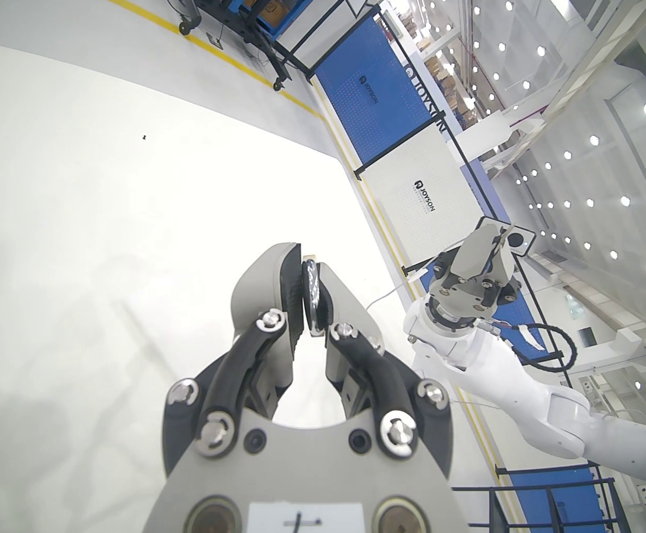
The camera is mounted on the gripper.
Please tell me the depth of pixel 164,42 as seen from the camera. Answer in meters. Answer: 1.28 m
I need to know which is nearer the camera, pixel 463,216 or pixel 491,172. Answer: pixel 463,216
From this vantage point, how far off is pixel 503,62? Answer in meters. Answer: 4.43 m
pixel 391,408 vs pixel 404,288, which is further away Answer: pixel 404,288
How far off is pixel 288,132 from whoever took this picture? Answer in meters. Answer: 2.10 m
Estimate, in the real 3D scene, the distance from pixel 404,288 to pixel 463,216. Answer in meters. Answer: 1.01 m
